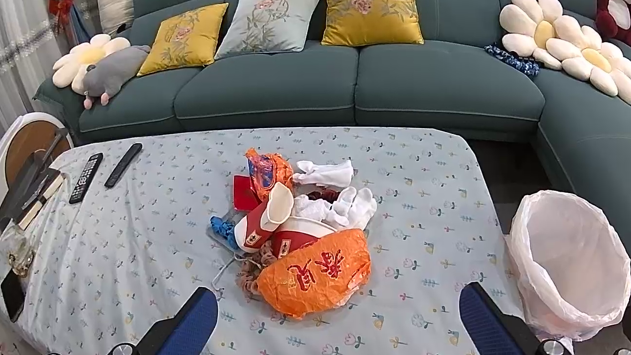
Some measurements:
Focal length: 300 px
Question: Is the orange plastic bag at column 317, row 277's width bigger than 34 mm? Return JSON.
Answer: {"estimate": true}

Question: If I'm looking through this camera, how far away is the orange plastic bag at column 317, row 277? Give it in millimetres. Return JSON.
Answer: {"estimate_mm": 352}

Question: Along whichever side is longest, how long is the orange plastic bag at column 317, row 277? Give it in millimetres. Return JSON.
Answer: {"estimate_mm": 141}

